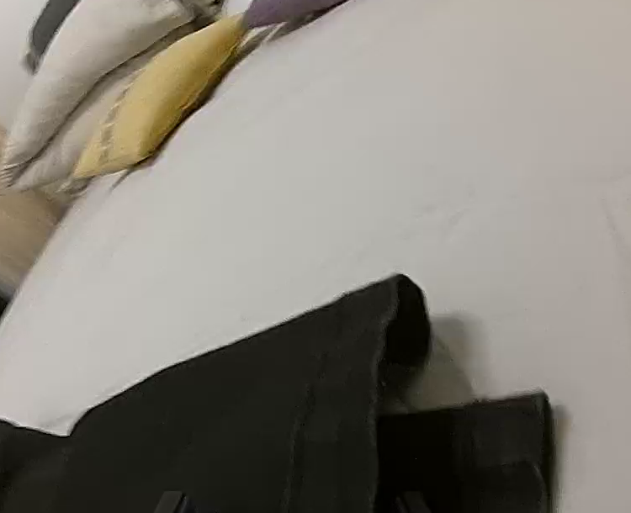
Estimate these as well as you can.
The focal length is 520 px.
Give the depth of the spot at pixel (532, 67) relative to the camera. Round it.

30 centimetres, roughly.

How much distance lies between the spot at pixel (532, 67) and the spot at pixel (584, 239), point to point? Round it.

16 centimetres or so.

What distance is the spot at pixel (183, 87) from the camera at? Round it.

It's 101 centimetres away.

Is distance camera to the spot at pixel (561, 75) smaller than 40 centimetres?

yes

